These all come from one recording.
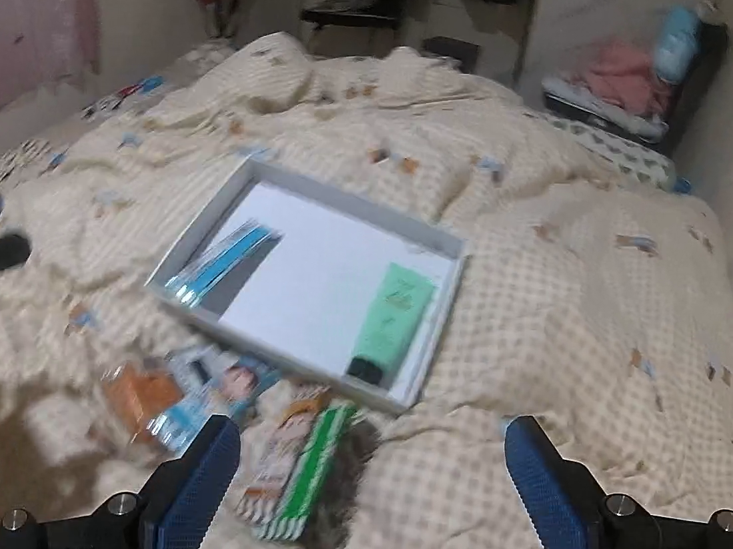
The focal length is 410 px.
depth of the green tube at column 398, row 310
Measured from the camera, the green tube at column 398, row 310 is 394mm away.
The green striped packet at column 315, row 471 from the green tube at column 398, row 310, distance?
The estimated distance from the green tube at column 398, row 310 to the green striped packet at column 315, row 471 is 177mm.
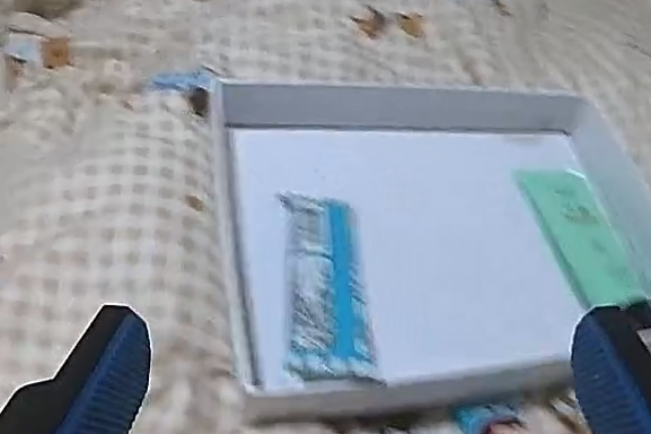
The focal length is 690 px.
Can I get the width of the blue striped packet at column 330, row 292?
Measured across, the blue striped packet at column 330, row 292 comes to 36mm.
